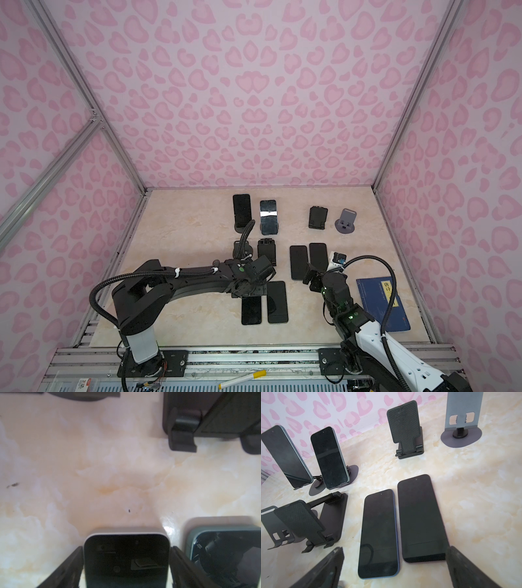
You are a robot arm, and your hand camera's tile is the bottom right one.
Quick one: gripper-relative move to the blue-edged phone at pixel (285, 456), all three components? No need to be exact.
left: 29 centimeters; up: 3 centimeters; forward: 24 centimeters
